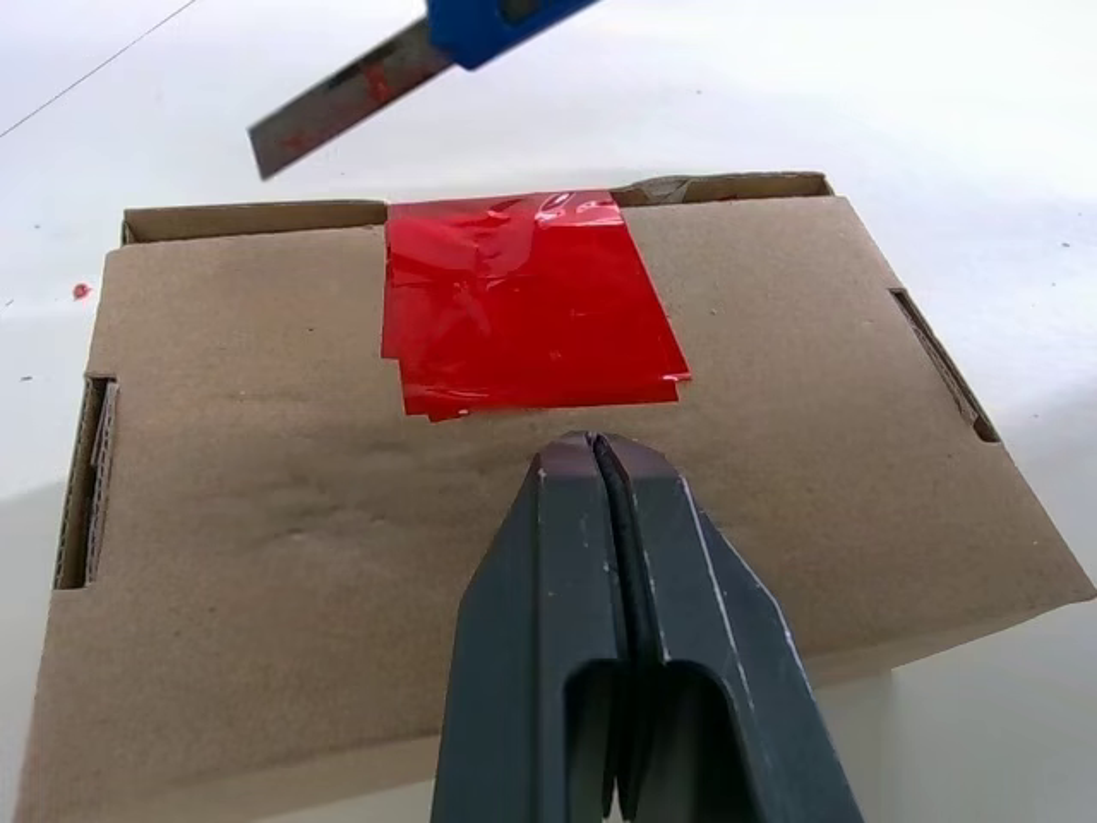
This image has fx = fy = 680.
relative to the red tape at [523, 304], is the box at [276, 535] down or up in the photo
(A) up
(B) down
(B)
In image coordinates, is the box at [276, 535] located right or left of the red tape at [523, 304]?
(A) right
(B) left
(B)
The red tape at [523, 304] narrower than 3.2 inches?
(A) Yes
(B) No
(A)
